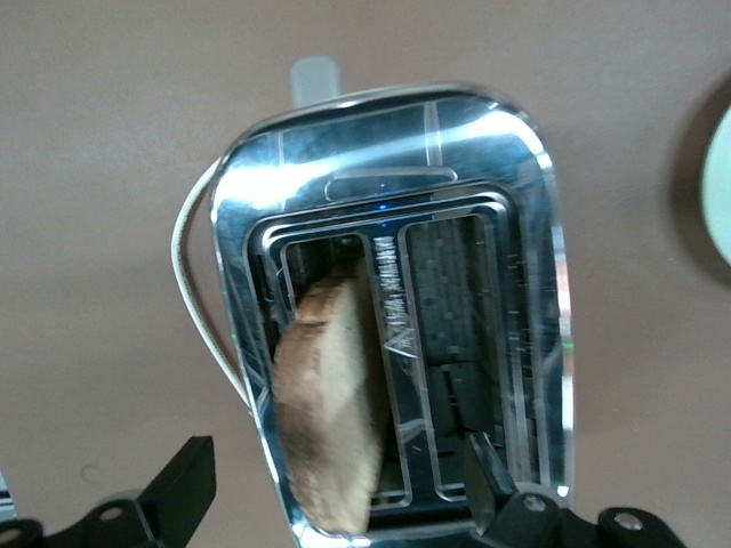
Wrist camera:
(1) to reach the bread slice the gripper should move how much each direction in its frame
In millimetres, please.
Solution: 4 mm left, then 16 mm up, then 12 mm forward
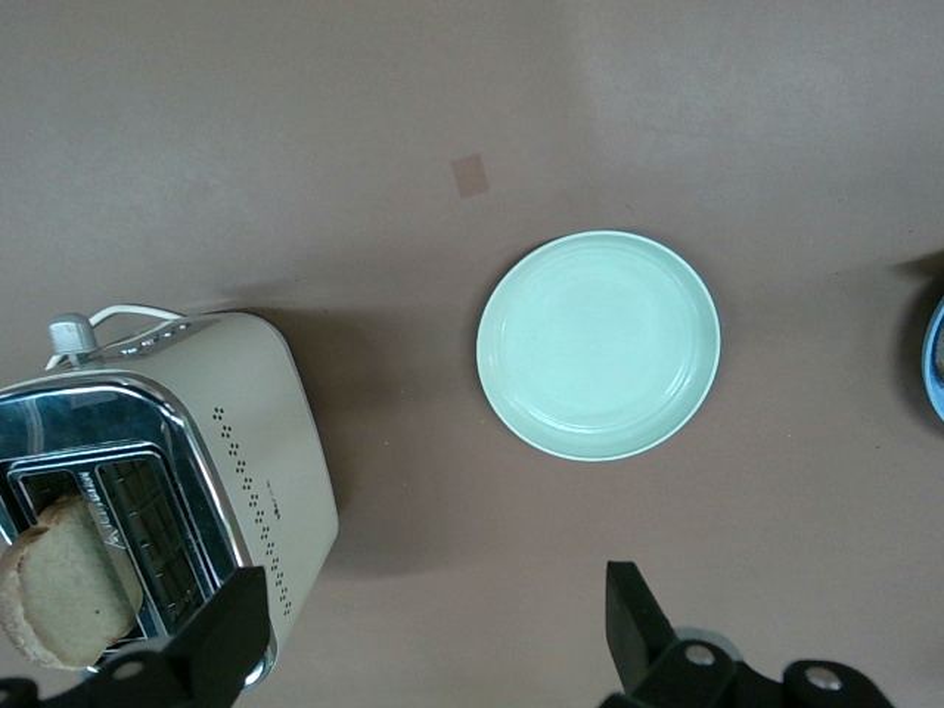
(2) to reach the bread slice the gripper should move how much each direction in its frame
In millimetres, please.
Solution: 246 mm left, then 108 mm down, then 181 mm forward
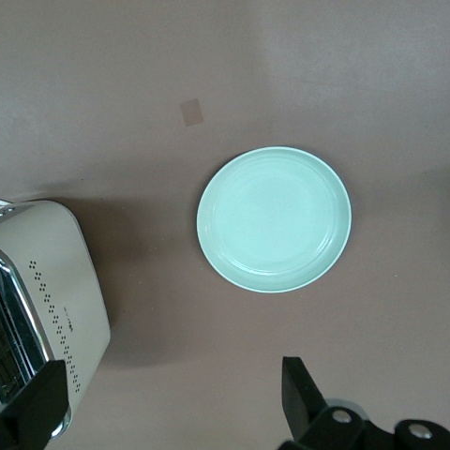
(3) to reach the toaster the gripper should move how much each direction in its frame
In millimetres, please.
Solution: 170 mm left, then 6 mm up, then 176 mm forward
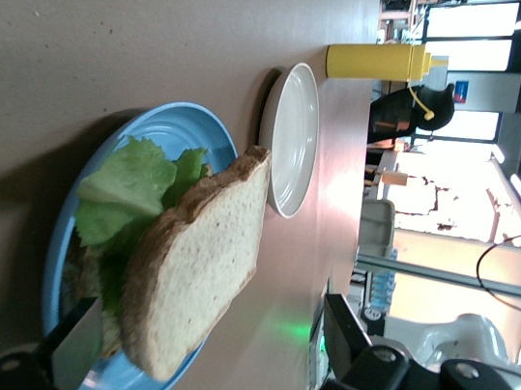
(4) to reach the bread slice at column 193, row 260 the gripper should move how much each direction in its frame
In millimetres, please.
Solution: 11 mm left, then 14 mm up, then 15 mm forward
